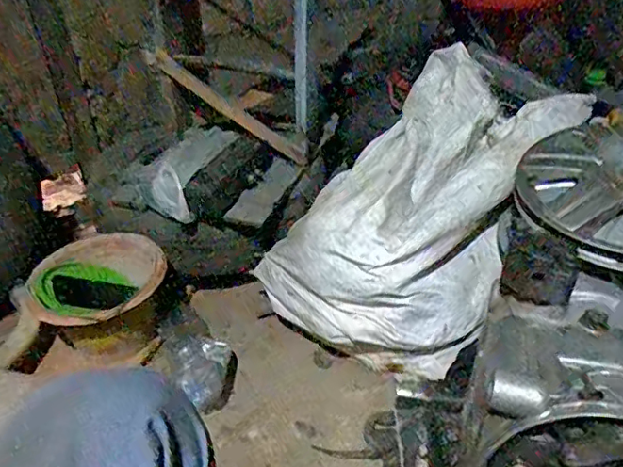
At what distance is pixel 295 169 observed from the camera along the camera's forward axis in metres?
1.133

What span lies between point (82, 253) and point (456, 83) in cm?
76.7

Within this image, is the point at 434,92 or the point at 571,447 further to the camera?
the point at 434,92

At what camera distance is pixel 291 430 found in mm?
920

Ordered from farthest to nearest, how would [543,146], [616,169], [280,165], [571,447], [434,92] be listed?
1. [280,165]
2. [434,92]
3. [543,146]
4. [616,169]
5. [571,447]

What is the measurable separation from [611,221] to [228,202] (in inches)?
26.55

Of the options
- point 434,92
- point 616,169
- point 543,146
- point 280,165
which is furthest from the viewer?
point 280,165

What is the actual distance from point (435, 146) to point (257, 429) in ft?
1.926

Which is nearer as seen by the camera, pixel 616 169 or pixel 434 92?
pixel 616 169

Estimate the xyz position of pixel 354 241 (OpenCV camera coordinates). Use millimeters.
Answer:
(72, 13, 904)

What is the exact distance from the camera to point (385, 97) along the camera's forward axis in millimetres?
1130

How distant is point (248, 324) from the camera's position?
1116 mm

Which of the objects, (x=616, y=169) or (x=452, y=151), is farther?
(x=452, y=151)

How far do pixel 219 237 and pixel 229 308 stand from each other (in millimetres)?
149

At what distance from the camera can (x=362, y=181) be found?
968 millimetres

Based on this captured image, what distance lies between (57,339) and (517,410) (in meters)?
0.822

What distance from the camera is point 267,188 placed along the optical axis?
1131mm

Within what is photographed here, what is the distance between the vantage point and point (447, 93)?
100.7 cm

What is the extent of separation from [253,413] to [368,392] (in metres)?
0.211

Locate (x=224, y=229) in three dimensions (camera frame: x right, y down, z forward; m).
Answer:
(-0.178, -0.009, 1.124)

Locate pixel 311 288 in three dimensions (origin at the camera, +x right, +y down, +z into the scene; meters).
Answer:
(0.000, 0.098, 0.971)

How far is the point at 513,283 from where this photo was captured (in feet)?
1.200

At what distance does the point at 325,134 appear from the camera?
1146 mm
